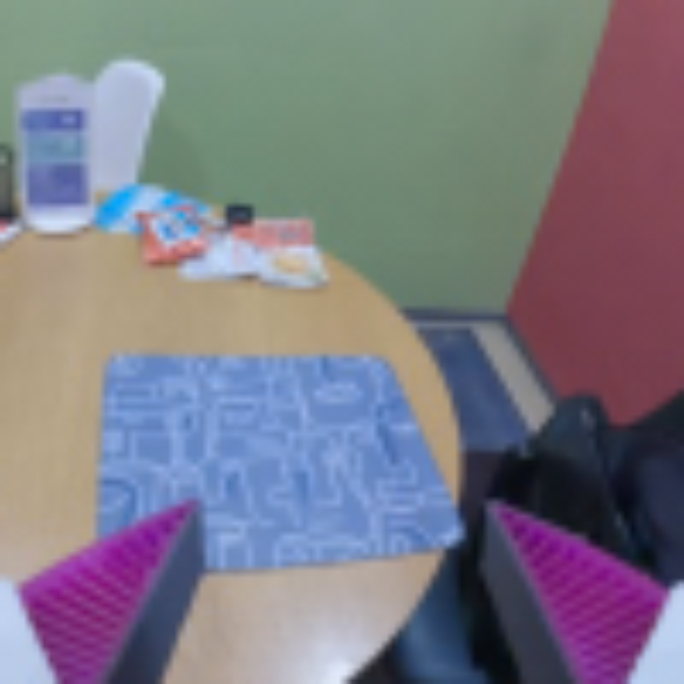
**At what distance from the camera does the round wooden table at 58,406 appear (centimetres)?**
Somewhere near 51.2 cm.

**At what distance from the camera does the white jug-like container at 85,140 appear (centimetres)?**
Somewhere near 68.7 cm.

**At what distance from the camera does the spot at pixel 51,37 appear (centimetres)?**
Somewhere near 121.7 cm.

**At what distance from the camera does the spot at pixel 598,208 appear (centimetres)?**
Somewhere near 161.5 cm.

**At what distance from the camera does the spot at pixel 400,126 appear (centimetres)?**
Somewhere near 160.0 cm.

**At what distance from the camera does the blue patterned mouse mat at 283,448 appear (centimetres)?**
Somewhere near 53.5 cm.

